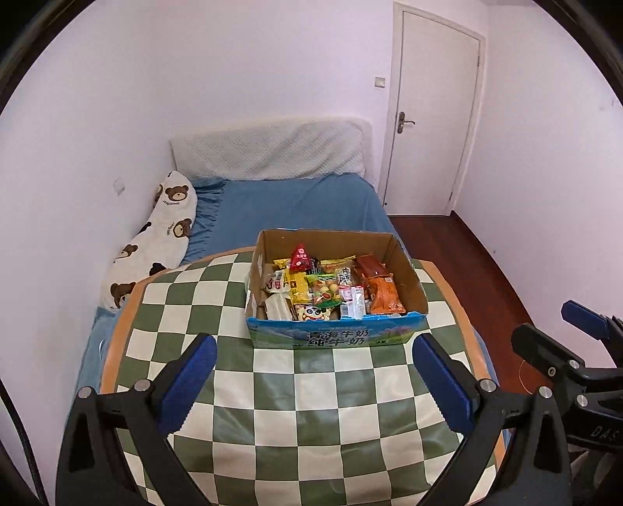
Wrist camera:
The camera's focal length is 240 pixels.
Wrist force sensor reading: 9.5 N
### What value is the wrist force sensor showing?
9.5 N

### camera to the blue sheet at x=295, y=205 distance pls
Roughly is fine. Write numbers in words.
one hundred forty-seven centimetres

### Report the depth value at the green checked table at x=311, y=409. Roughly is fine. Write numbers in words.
thirty-nine centimetres

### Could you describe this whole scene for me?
An open cardboard box full of colorful packets sits on a surface with a green and white checked cover. Behind it are a bed with blue bedding, a bear-print pillow and a closed white door. Dark robotic grippers with blue pads reach in from the bottom and right edges.

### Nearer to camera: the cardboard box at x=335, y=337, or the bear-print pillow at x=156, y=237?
the cardboard box

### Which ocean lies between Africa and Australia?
The Indian Ocean lies between Africa and Australia.

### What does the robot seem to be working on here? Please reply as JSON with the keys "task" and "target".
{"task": "picking or sorting packaged items", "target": "colorful packets in the open cardboard box"}

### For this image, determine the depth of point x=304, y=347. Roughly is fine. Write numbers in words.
forty-six centimetres

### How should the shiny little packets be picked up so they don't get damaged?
Gently, without crushing them

